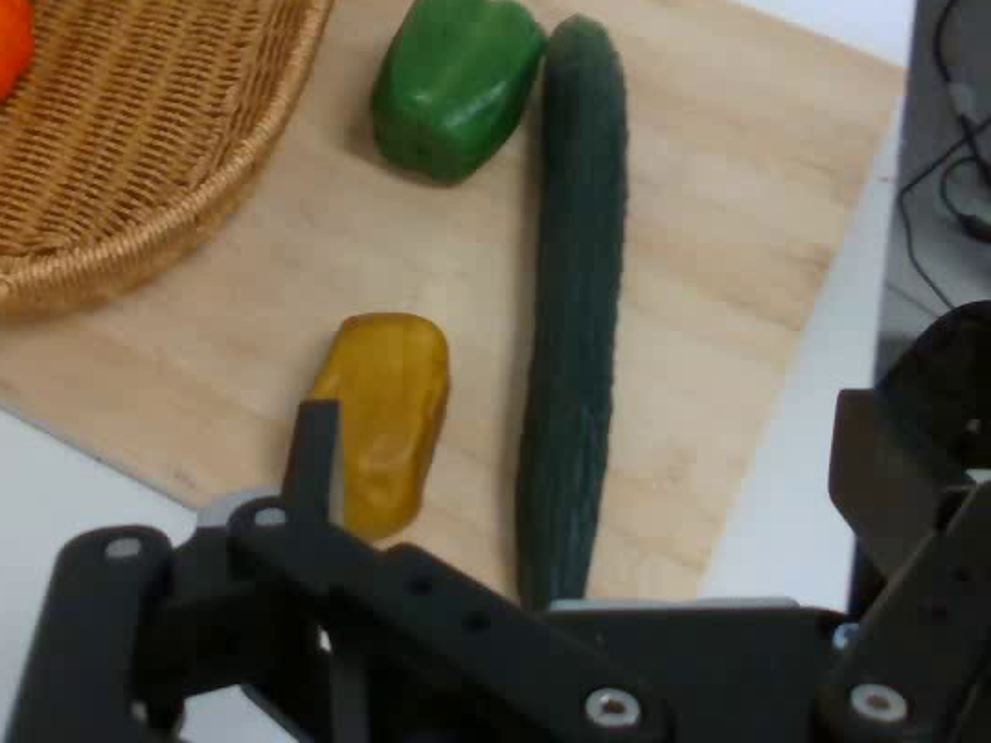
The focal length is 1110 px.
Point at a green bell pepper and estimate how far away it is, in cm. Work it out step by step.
Position in the image: (458, 72)
Edges: (387, 56), (523, 107)
Size in pixels = sqrt((523 - 387)**2 + (107 - 56)**2) = 145 px
Actual size ~ 6.7 cm
Depth = focal length * actual size / size in pixels = 1110 * 6.7 / 145 = 51.3 cm
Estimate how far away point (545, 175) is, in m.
0.506
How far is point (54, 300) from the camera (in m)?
0.456
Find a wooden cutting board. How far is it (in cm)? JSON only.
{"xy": [175, 383], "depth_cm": 48.0}
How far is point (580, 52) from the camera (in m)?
0.518
